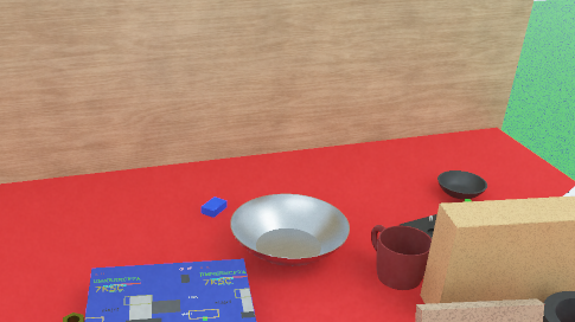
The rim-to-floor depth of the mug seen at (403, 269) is 6.1 cm.
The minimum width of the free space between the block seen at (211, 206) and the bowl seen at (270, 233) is 6.5 cm.
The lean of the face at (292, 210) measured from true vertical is 44°.
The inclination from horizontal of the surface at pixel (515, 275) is 90°.
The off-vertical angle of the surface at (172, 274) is 90°.
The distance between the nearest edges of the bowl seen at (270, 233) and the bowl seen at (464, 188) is 22.9 cm.
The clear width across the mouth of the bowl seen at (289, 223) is 17.4 cm.
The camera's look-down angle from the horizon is 27°.
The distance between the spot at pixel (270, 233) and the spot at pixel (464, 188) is 38.0 cm.
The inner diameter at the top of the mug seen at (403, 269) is 7.0 cm.
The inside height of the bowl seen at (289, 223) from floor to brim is 4.1 cm.
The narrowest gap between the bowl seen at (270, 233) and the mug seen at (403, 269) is 3.3 cm.
